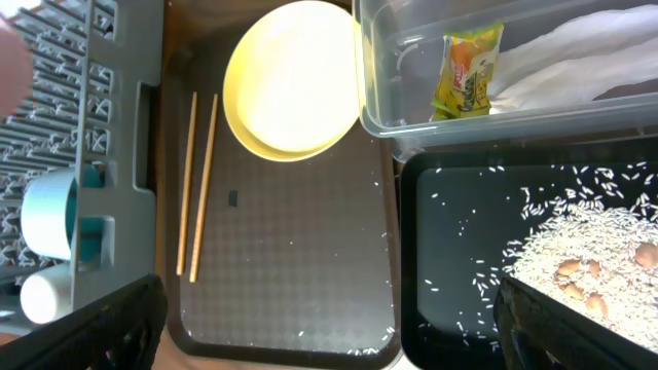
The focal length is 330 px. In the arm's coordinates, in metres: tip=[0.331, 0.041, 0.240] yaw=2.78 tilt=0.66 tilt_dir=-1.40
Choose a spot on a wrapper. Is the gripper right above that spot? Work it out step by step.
Wrapper: pixel (468, 67)
Where the gripper would land: (421, 251)
Offset right in the image ≈ 0.049 m
Offset up in the image ≈ 0.156 m
Image right, in the arm's axes = (cos(yaw), sin(yaw)) = (cos(2.78), sin(2.78)) = (-0.935, 0.354)
Image up, in the arm's axes = (-sin(yaw), cos(yaw)) = (-0.354, -0.935)
Move = offset right · image right + offset up · image up = 0.049 · (-0.935, 0.354) + 0.156 · (-0.354, -0.935) = (-0.101, -0.129) m
Goal = tip + move = (0.331, 0.041) + (-0.101, -0.129) = (0.230, -0.088) m
Length of the move = √((-0.101)² + (-0.129)²) = 0.164 m
Lined up (within 0.02 m)? 0.164 ≥ 0.02, so no
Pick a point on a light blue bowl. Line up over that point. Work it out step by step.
Light blue bowl: pixel (46, 210)
Where the gripper would land: (421, 251)
Offset right in the image ≈ -0.374 m
Offset up in the image ≈ 0.037 m
Image right, in the arm's axes = (cos(yaw), sin(yaw)) = (cos(2.78), sin(2.78)) = (-0.935, 0.354)
Image up, in the arm's axes = (-sin(yaw), cos(yaw)) = (-0.354, -0.935)
Move = offset right · image right + offset up · image up = -0.374 · (-0.935, 0.354) + 0.037 · (-0.354, -0.935) = (0.337, -0.167) m
Goal = tip + move = (0.331, 0.041) + (0.337, -0.167) = (0.668, -0.126) m
Length of the move = √(0.337² + (-0.167)²) = 0.376 m
Lined up before moving (within 0.02 m)? 0.376 ≥ 0.02, so no
